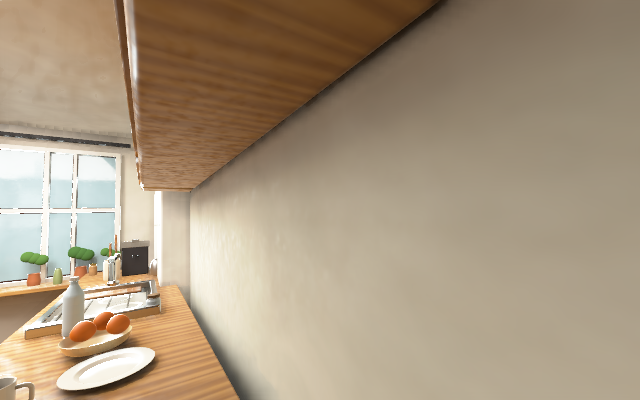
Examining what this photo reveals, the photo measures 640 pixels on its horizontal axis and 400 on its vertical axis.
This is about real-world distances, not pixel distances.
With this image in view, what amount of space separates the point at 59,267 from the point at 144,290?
6.120ft

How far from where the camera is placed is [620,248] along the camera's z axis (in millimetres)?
217

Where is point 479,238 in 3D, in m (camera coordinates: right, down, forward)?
(0.186, 0.045, 0.308)

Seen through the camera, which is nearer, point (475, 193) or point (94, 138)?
point (475, 193)

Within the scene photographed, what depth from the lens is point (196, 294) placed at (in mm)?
1968

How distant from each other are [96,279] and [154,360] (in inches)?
86.01

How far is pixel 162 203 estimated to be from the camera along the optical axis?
85.32 inches

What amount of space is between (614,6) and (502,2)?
10.0cm

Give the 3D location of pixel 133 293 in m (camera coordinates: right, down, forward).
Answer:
(-1.350, 0.677, 1.917)

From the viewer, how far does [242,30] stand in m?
0.377

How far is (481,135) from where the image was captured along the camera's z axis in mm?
307

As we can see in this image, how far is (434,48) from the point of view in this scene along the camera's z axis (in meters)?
0.358

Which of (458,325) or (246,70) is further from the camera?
(246,70)

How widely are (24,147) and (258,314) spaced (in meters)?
3.710

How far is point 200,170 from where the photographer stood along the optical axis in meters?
1.354

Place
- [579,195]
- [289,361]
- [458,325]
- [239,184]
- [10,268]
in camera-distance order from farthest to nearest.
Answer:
[10,268] → [239,184] → [289,361] → [458,325] → [579,195]

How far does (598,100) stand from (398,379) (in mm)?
418

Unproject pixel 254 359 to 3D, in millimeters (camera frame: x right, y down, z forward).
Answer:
(-230, 560, 930)

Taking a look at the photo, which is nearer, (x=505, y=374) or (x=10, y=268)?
(x=505, y=374)

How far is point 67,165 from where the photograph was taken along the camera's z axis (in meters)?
3.068

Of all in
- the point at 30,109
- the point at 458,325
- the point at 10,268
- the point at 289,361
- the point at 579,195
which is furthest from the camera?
the point at 10,268

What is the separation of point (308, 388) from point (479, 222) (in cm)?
56.6

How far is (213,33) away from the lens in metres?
0.381
